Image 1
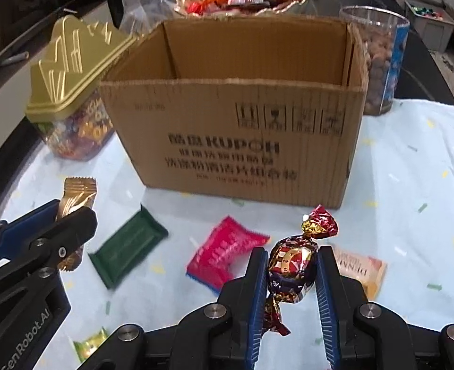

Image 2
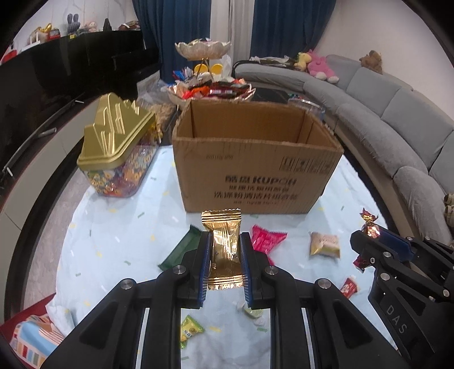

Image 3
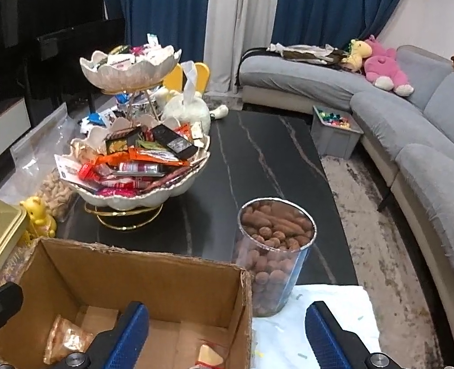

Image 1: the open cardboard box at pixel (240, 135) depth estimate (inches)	9.3
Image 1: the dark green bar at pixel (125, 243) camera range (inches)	11.6
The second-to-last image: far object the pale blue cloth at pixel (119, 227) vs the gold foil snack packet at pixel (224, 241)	pale blue cloth
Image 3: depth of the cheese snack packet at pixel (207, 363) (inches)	10.7
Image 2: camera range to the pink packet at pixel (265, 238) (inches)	9.7
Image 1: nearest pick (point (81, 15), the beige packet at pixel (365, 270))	beige packet at pixel (365, 270)
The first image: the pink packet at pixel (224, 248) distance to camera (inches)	10.0
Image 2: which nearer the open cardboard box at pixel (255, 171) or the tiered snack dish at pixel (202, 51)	open cardboard box
